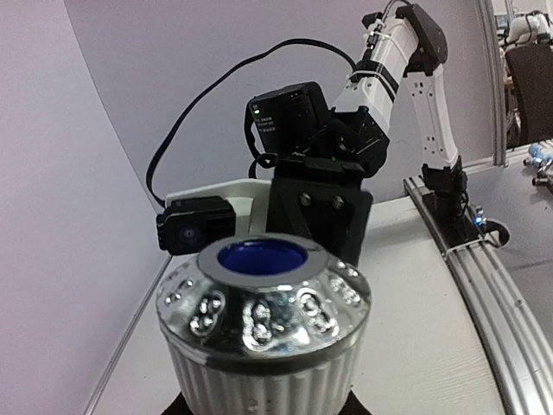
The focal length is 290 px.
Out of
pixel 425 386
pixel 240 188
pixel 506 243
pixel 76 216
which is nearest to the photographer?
pixel 240 188

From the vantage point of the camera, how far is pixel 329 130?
26.5 centimetres

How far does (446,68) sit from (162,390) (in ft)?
3.08

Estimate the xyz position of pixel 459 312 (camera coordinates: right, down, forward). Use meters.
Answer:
(0.314, 0.182, 0.393)

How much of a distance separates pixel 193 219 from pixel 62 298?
1.732 ft

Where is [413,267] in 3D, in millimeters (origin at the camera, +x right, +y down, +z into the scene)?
(282, 128, 520)

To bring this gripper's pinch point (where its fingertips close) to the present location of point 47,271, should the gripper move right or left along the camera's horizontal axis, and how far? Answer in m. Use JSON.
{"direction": "left", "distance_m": 0.460}

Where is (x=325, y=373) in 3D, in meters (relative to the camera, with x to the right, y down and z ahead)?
(0.011, 0.034, 0.051)

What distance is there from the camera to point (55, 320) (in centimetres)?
46.2

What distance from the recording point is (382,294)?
0.49 meters

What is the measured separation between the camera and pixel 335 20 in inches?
22.53

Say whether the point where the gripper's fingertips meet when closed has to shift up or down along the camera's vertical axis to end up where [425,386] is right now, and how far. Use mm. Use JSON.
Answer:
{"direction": "down", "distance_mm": 205}

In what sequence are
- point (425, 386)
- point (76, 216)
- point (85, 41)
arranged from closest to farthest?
point (425, 386) → point (76, 216) → point (85, 41)

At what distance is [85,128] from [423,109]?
79.5 cm

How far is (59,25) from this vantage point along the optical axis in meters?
0.58

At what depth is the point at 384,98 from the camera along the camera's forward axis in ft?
1.02

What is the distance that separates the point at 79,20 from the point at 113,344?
2.921 ft

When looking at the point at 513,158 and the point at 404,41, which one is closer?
the point at 404,41

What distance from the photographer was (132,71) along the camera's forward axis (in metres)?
0.69

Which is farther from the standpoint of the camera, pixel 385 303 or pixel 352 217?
pixel 385 303

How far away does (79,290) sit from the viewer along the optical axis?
0.55 meters

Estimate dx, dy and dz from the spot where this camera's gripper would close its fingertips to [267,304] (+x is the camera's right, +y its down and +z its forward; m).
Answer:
(-0.001, -0.033, -0.041)

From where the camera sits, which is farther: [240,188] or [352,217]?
[240,188]

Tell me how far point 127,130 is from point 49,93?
26.7 cm

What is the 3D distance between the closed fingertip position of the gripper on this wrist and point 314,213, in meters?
0.10

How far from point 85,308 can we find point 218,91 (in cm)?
61.1

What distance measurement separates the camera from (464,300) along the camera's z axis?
0.41 m
